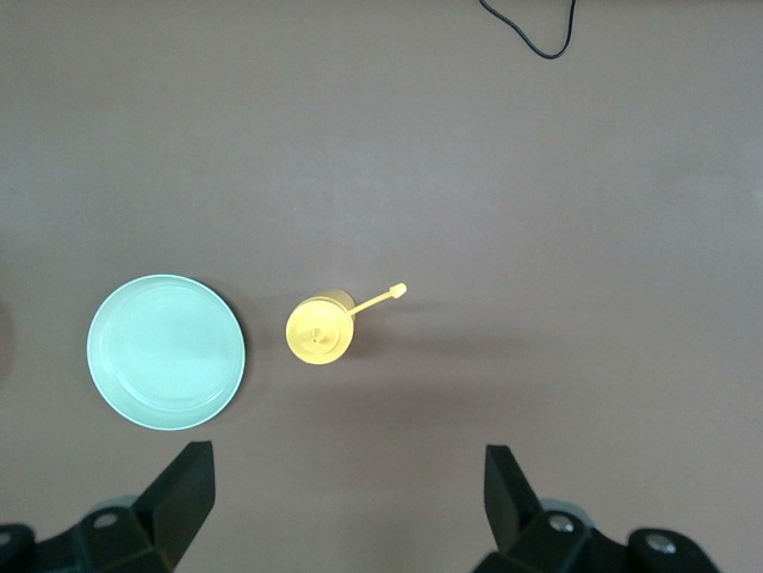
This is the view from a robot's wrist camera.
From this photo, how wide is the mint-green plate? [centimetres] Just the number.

19.8

